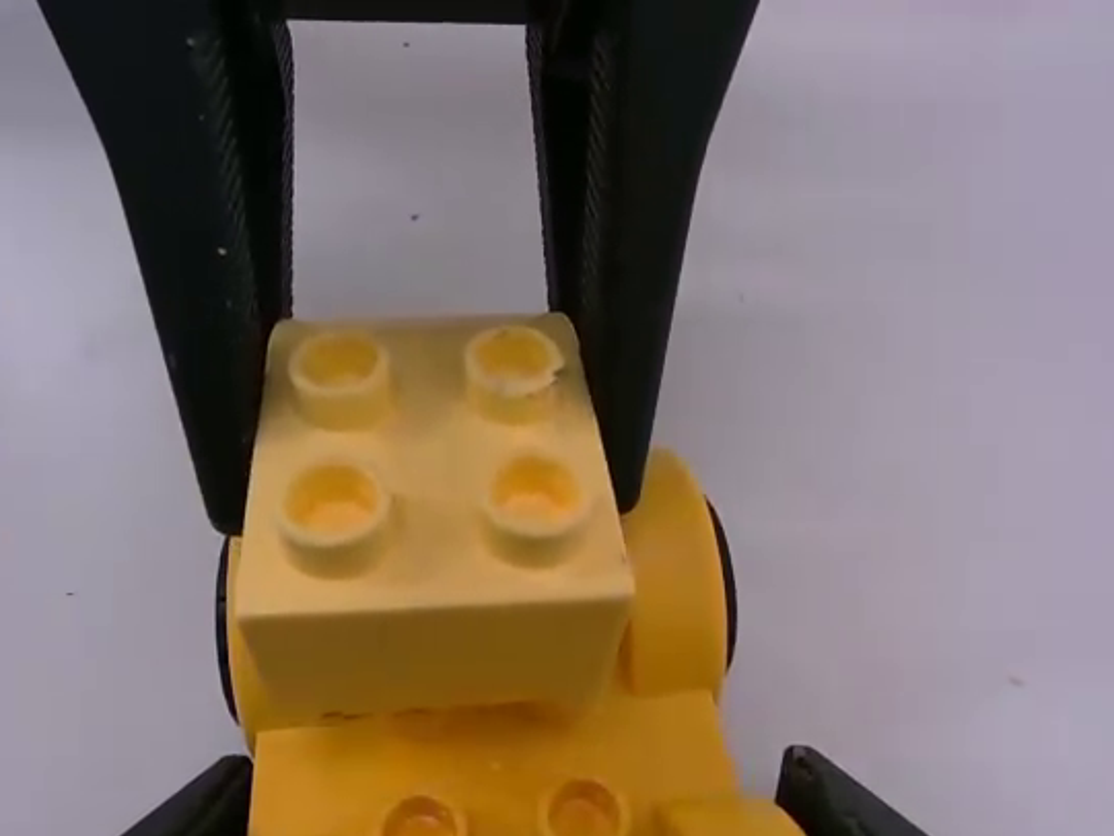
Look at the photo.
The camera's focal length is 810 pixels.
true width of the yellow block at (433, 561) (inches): 1.3
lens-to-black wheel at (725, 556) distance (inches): 3.9
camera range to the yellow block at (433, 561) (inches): 2.7
